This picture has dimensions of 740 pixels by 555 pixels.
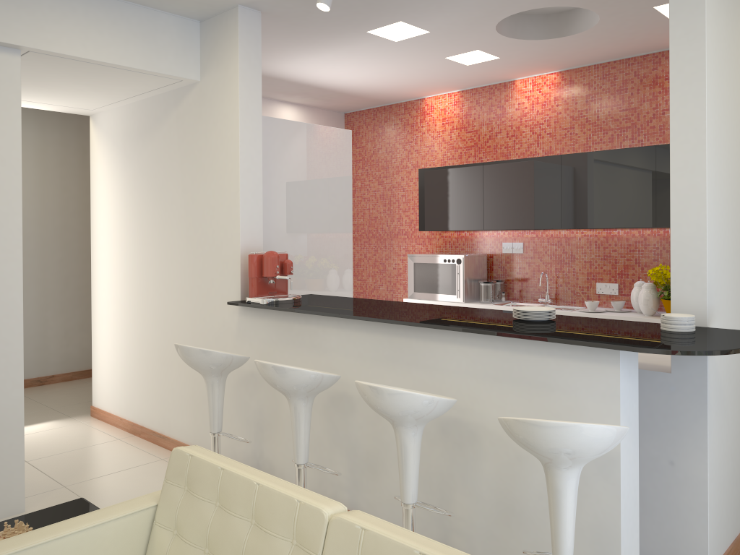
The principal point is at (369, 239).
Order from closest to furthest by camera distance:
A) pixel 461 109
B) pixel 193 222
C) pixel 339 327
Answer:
1. pixel 339 327
2. pixel 193 222
3. pixel 461 109

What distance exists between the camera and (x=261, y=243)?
4.42 meters

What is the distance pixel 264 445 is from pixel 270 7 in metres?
2.91

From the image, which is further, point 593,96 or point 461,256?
point 461,256

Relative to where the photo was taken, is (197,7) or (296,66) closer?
(197,7)

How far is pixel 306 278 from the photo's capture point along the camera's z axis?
16.2 ft

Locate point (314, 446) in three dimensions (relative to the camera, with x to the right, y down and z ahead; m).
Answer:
(-0.33, 1.22, 3.79)

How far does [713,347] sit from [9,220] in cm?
371

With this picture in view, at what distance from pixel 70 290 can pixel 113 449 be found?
9.86 feet

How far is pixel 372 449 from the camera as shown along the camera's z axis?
347cm

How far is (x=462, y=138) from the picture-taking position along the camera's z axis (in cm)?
681

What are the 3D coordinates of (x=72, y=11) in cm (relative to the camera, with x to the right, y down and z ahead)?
(-184, -141, 395)

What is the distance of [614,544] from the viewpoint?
256 centimetres

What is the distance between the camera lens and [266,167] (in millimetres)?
4664

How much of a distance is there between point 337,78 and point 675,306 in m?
4.19

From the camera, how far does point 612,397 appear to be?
8.41 ft

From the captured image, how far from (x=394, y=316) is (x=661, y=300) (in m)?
2.71

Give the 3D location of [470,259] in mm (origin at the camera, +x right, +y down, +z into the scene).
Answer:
(988, 198, 6318)

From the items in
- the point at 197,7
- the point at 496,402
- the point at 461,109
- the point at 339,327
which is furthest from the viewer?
the point at 461,109

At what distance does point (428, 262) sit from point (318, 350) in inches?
116

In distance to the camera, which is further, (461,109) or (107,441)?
(461,109)

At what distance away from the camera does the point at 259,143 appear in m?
4.41

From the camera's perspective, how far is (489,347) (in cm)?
296
